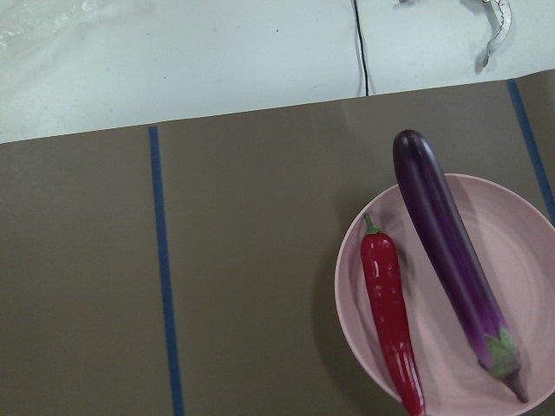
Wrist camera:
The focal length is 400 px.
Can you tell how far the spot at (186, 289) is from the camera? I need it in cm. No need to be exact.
40 cm
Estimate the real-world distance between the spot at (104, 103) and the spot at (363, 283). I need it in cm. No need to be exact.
43 cm
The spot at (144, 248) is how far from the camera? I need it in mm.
412 mm
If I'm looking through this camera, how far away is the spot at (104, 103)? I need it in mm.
561 mm
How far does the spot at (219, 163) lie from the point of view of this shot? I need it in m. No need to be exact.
0.43 m
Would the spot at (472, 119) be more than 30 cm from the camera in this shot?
yes
